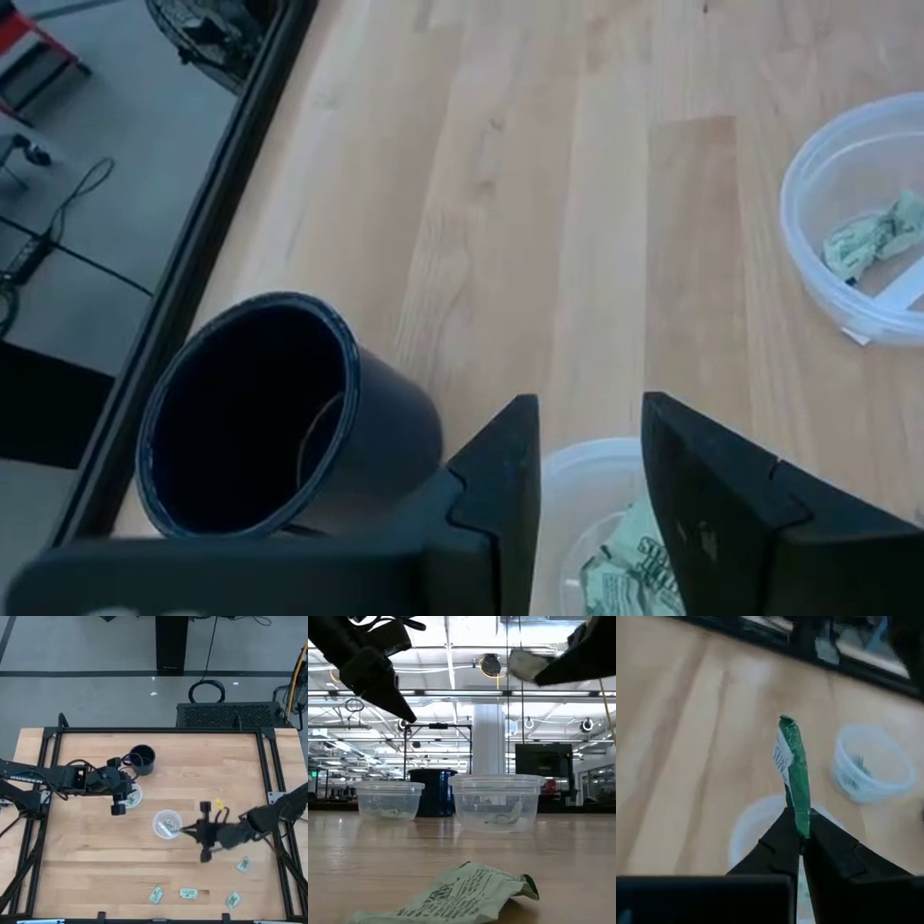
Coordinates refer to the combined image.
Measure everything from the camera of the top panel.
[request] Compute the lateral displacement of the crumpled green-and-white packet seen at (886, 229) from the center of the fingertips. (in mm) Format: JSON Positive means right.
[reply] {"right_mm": 148}
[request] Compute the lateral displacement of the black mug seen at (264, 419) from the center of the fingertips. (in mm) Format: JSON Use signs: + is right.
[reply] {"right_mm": -145}
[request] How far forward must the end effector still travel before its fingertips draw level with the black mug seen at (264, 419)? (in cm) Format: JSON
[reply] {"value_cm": 14.2}
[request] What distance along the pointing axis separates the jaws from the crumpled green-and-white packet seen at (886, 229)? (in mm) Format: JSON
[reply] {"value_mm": 150}
